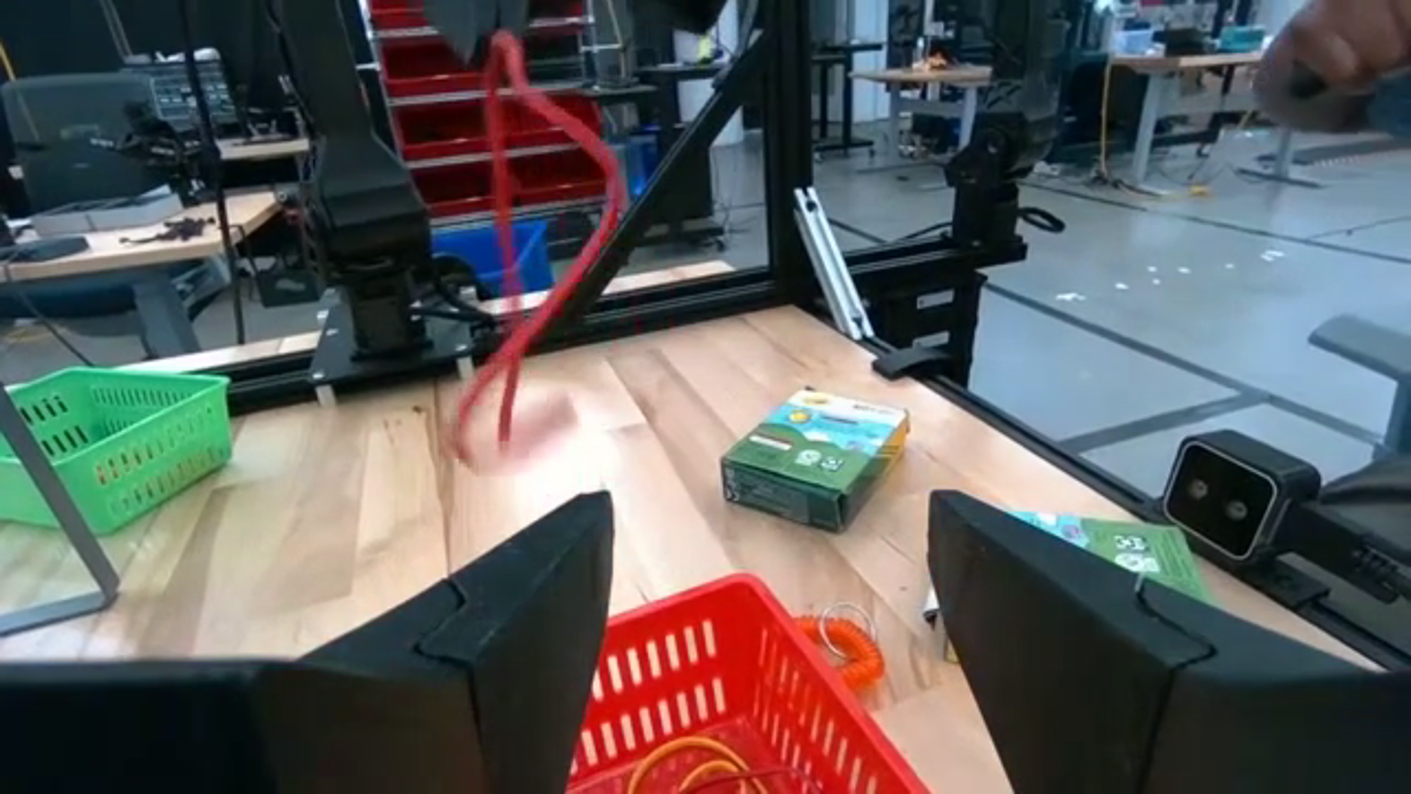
(1) I'm curious how wide the yellow-green crayon box is.
Solution: 7.8 cm
(2) Work out how far the yellow-green crayon box is from the camera's viewpoint.
Solution: 38.0 cm
(3) Quick check: how far is the yellow-green crayon box near (805, 464) from the grey perforated metal stand near (71, 607)?
Solution: 37.9 cm
